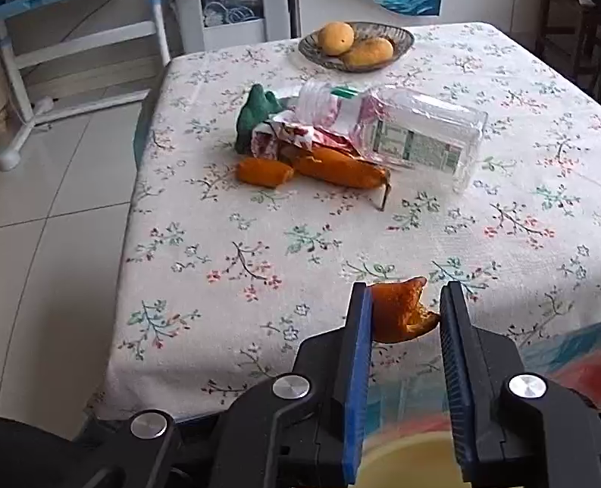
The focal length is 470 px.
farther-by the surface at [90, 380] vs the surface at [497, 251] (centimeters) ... 47
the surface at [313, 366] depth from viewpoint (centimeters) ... 10
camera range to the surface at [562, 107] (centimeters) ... 44
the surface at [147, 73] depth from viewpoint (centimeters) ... 161
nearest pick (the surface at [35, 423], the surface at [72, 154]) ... surface at [35, 423]
